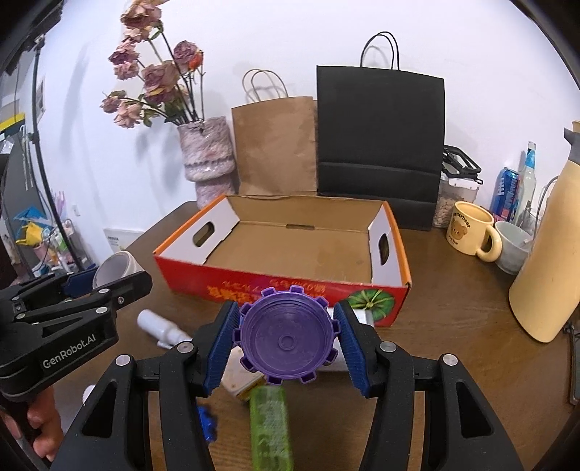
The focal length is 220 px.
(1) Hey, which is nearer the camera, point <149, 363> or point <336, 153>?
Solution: Closer: point <149, 363>
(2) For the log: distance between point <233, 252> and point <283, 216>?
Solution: The distance is about 5.0 inches.
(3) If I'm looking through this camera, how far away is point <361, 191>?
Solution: It's about 16.4 inches away.
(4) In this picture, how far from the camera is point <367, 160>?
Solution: Depth: 15.1 inches.
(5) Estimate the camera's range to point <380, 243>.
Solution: 12.8 inches or so.
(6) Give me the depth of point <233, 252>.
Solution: About 15.3 inches.
